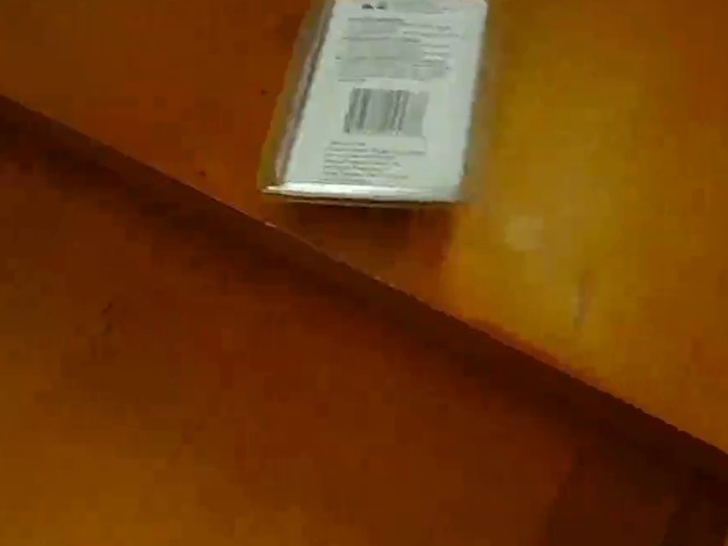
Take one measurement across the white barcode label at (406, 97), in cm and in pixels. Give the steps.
Real span ~ 5.8 cm
Opposite edges: (307, 84), (472, 107)
Span in pixels = sqrt((472 - 307)**2 + (107 - 84)**2) = 167 px
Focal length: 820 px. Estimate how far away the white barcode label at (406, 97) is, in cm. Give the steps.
Depth = focal length * real span / span in pixels = 820 * 5.8 / 167 = 28.5 cm
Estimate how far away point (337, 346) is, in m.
0.361
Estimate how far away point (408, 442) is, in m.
0.343
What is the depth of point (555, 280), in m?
0.264
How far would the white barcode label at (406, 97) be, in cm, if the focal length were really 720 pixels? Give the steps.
Depth = focal length * real span / span in pixels = 720 * 5.8 / 167 = 25.0 cm
